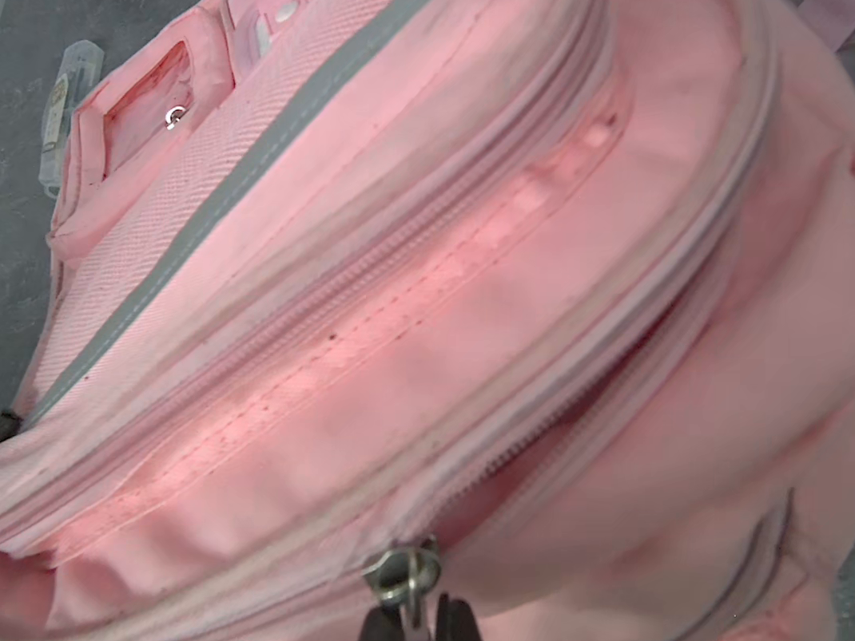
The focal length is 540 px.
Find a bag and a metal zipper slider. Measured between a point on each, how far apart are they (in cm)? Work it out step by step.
Bag: at (483, 242), depth ~ 10.6 cm
Metal zipper slider: at (403, 571), depth ~ 9.0 cm
Difference across the image ~ 5.7 cm
Depth difference = 10.6 - 9.0 = 1.6 cm
Distance = sqrt(difference across the image**2 + depth difference**2) = sqrt(5.7**2 + 1.6**2) = 5.9 cm
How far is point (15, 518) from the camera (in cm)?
14.5
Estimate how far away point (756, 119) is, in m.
0.102
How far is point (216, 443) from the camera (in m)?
0.124
